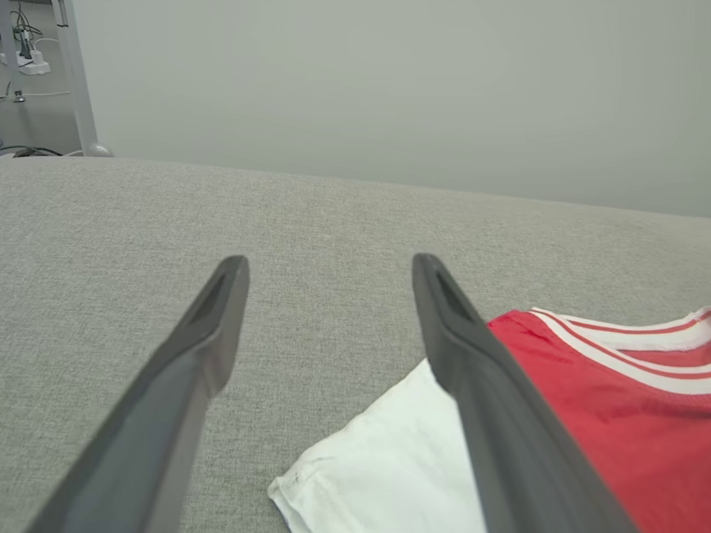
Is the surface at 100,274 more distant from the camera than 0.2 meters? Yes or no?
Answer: yes
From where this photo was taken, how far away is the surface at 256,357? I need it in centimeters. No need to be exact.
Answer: 24 centimeters
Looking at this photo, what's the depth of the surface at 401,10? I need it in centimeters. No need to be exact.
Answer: 53 centimeters
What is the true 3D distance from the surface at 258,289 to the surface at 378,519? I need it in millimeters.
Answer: 151 millimeters
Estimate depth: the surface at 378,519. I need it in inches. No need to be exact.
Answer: 8 inches
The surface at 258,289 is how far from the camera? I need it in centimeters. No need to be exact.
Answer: 28 centimeters
